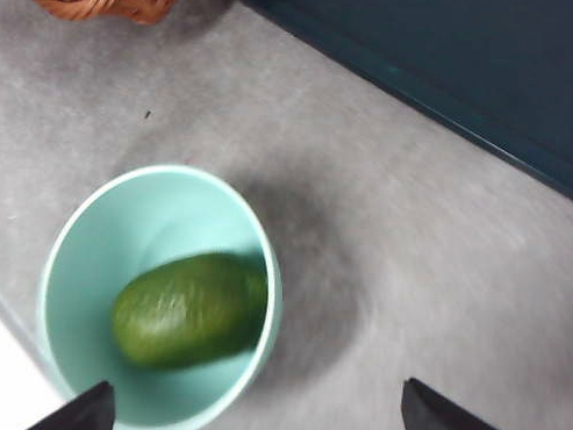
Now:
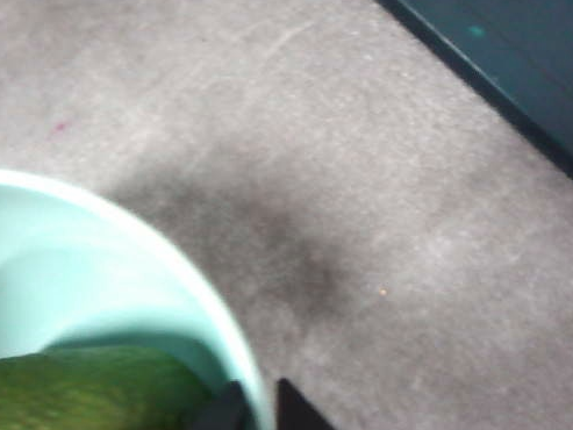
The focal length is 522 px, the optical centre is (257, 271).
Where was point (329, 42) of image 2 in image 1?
[322, 91]
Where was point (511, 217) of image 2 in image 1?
[429, 162]
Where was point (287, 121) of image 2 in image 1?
[304, 135]
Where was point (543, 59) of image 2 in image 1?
[432, 77]
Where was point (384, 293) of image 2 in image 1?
[364, 215]
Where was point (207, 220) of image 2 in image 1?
[266, 194]
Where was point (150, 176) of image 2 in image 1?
[234, 177]
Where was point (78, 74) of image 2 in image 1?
[194, 133]
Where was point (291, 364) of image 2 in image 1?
[318, 263]
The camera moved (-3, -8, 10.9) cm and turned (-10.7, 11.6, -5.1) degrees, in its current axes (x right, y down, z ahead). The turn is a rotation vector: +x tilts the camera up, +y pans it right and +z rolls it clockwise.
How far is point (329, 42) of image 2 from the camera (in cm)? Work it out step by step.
Match in image 1: (322, 91)
Lens distortion: small
Corrected for the turn = (322, 91) rotated by (10.7, -11.6, 5.1) degrees = (238, -23)
Parallax in x = 238 - 329 = -91 px
Pixels from centre = 238 - 257 = -19 px
Depth = (focal length * move right - pixels from centre * move ahead) / parallax = (522 * (-3) - (-19) * 10.9) / (-91) = (-1566 - (-207.1)) / (-91) = -1358.9 / (-91) = 14.9 cm
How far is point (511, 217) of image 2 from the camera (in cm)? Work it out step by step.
Match in image 1: (429, 162)
Lens distortion: small
Corrected for the turn = (429, 162) rotated by (10.7, -11.6, 5.1) degrees = (337, 74)
Parallax in x = 337 - 511 = -174 px
Pixels from centre = 337 - 257 = 80 px
Depth = (focal length * move right - pixels from centre * move ahead) / parallax = (522 * (-3) - 80 * 10.9) / (-174) = (-1566 - 872) / (-174) = -2438 / (-174) = 14.0 cm
